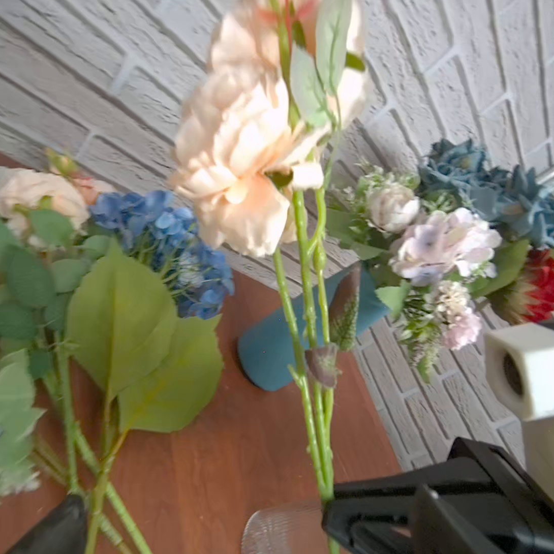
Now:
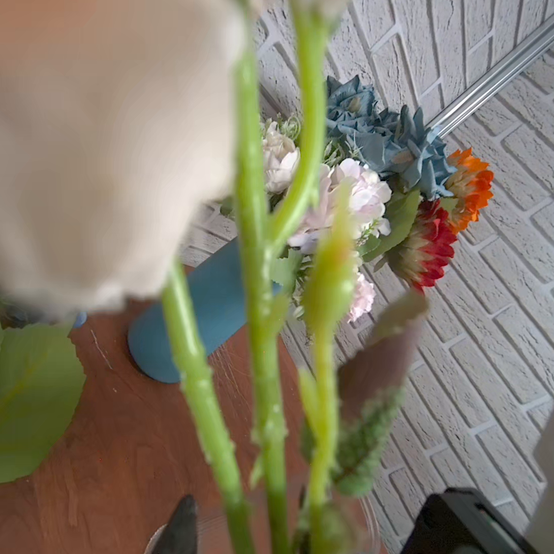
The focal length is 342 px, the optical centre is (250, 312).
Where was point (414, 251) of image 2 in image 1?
[520, 295]
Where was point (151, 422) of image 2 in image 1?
[252, 420]
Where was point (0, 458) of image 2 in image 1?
[165, 412]
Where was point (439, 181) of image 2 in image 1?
[550, 233]
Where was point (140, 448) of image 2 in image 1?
[243, 440]
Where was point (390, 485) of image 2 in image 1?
hidden
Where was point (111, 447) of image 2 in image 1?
[223, 432]
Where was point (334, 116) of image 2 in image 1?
[446, 171]
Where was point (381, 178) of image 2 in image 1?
[491, 226]
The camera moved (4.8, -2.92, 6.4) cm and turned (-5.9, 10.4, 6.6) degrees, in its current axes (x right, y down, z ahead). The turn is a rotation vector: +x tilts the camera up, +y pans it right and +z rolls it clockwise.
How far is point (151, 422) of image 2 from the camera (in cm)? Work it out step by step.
Match in image 1: (252, 420)
Lens distortion: small, but non-square pixels can throw off triangulation
Depth ≈ 40.7 cm
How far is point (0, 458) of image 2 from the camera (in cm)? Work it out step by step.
Match in image 1: (165, 412)
Lens distortion: small, but non-square pixels can throw off triangulation
Depth ≈ 23.5 cm
